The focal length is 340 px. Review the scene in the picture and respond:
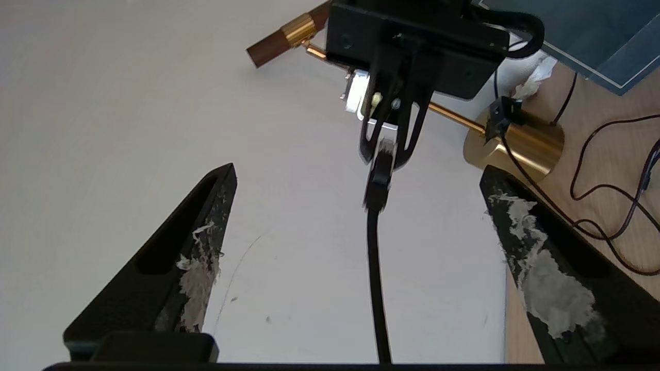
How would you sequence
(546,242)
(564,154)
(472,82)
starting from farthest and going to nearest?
1. (564,154)
2. (472,82)
3. (546,242)

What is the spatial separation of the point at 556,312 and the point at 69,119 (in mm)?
598

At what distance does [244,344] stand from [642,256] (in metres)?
0.47

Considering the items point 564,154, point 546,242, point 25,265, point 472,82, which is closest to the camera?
point 546,242

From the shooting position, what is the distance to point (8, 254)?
0.39 metres

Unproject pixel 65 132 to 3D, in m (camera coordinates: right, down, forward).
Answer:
(-0.374, -0.081, 0.466)

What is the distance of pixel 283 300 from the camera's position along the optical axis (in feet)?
1.45

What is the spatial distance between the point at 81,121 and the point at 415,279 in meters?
0.55

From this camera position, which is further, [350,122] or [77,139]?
[350,122]

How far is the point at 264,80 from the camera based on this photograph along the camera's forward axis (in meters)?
0.59

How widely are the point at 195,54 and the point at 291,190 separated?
0.30 meters

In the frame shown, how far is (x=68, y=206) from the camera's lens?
1.410ft

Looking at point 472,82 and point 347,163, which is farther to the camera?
point 347,163

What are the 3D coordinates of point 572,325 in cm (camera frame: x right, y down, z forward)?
(5.6, 3.1, 7.5)

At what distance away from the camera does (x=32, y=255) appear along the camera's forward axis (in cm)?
39.8

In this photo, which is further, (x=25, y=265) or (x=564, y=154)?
(x=564, y=154)

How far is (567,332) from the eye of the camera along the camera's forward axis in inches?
3.01

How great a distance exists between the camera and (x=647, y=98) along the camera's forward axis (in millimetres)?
444

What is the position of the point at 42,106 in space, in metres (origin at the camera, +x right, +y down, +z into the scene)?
(-0.410, -0.118, 0.471)

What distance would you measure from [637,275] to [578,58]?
29.6 centimetres

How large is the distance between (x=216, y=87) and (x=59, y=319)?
388 millimetres

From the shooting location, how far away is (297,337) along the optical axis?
425 millimetres

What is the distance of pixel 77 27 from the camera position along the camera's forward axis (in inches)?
21.12
